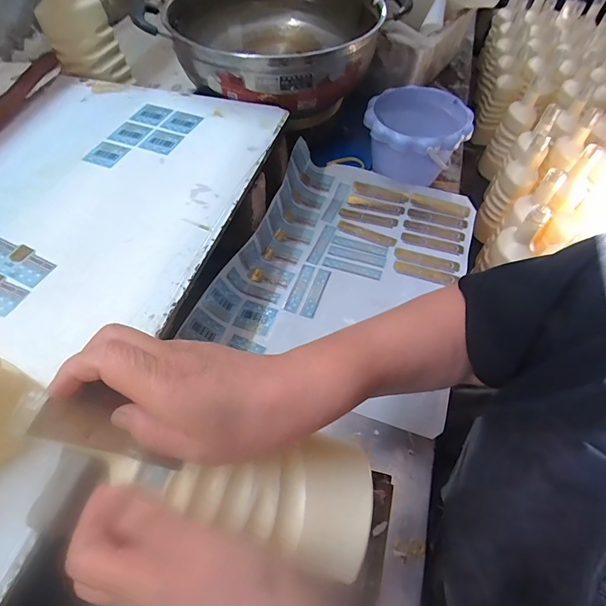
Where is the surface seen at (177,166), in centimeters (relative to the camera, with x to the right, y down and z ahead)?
(-15.3, -16.6, 47.6)

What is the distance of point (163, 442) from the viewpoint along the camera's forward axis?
0.731 feet

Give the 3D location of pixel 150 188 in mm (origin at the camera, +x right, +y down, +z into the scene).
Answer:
(-179, -133, 457)

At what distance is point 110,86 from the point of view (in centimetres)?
59.6

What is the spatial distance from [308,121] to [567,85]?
0.880 m

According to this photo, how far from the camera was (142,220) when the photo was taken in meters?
0.430

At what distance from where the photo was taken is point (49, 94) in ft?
1.966

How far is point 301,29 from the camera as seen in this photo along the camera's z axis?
26.54 inches

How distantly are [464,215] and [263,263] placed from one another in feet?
1.072

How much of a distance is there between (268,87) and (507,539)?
55.1 centimetres

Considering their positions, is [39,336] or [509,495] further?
[39,336]

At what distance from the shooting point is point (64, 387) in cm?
21.9

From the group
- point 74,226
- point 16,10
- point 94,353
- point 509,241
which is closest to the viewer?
point 94,353

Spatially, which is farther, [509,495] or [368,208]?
[368,208]

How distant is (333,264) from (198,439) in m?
0.378

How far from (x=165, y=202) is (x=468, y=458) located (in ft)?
1.297

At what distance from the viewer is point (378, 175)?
2.085 feet

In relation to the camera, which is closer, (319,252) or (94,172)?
(94,172)

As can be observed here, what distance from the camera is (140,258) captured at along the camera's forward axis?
402mm

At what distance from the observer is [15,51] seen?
811 millimetres

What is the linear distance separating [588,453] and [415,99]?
0.571 metres

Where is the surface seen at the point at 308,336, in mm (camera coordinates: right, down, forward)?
(7, 43, 496)

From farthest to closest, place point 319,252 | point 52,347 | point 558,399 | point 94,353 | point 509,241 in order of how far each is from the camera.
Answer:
point 509,241
point 319,252
point 52,347
point 558,399
point 94,353
